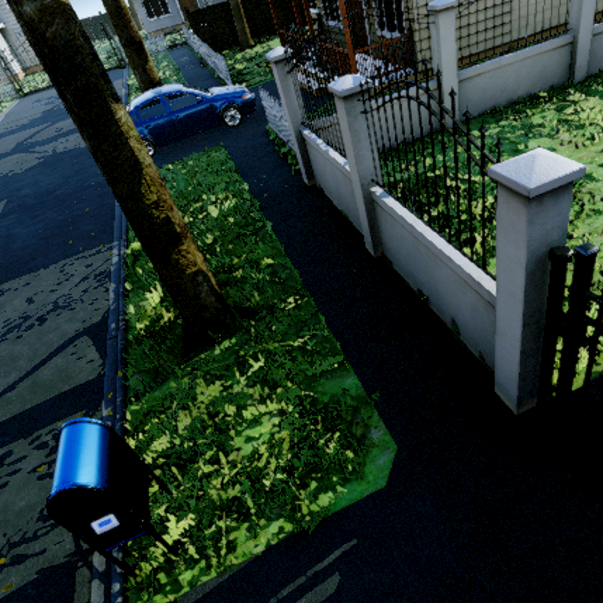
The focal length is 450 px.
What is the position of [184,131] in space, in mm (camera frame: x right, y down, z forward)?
(-3363, -5010, 13969)

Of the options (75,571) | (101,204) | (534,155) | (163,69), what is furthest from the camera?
(163,69)

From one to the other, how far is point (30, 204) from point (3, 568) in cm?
1127

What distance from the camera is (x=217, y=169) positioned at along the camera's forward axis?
450 inches

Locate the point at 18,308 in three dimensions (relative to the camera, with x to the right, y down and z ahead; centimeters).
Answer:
(-510, 15, 889)

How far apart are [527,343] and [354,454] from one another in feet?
6.47

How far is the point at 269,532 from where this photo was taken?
13.4 feet

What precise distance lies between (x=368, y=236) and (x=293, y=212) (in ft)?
7.99

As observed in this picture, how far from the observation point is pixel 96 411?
20.2 ft

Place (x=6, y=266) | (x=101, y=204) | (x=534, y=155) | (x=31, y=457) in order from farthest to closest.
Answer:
(x=101, y=204)
(x=6, y=266)
(x=31, y=457)
(x=534, y=155)

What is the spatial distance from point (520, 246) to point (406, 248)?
2.67 m

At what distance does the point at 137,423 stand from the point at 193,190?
6648 millimetres

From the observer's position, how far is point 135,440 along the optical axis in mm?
5477

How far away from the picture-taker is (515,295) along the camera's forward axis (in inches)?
133

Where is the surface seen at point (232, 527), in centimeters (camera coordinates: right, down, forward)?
(-62, 213, 425)

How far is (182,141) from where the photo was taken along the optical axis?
14543 mm

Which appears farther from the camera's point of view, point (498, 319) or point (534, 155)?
point (498, 319)

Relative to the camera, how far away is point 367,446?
4416 mm

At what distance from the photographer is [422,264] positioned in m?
5.41

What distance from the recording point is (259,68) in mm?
20039

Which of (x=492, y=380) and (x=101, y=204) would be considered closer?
(x=492, y=380)

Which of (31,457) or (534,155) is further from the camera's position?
(31,457)

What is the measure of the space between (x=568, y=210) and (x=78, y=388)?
640 cm
